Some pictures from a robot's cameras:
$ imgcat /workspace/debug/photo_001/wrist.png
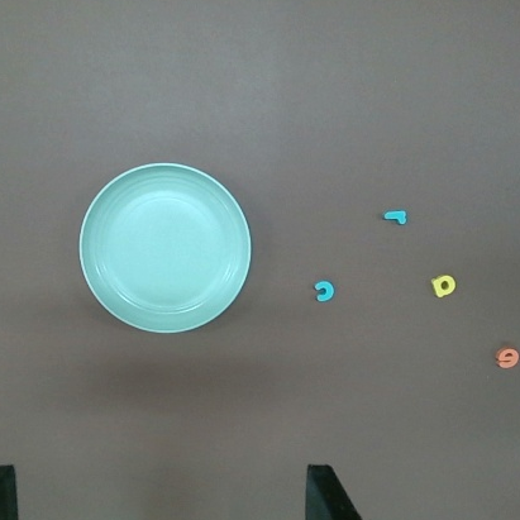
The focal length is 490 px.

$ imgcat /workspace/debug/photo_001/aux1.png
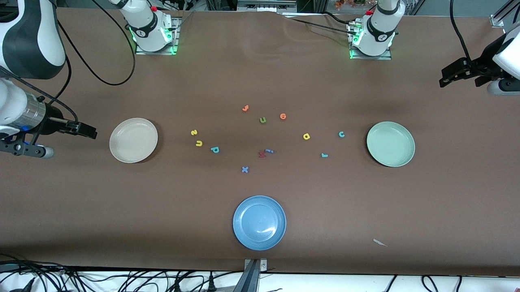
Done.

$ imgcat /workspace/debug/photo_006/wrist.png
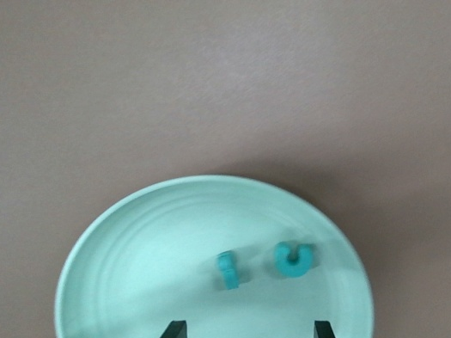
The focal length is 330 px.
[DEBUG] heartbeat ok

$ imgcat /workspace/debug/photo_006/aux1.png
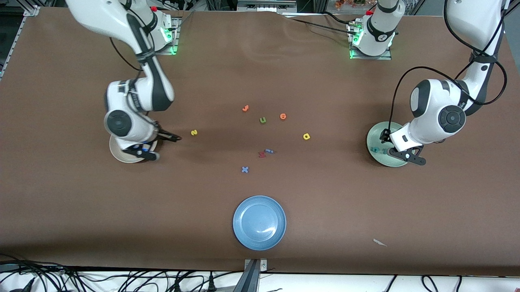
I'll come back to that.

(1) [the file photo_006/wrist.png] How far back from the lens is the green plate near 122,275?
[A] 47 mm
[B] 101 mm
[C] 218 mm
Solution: [C] 218 mm
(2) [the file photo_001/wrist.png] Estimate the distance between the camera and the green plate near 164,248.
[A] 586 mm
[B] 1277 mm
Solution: [A] 586 mm
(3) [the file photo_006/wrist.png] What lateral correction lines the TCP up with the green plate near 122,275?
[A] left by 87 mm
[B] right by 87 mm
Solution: [A] left by 87 mm
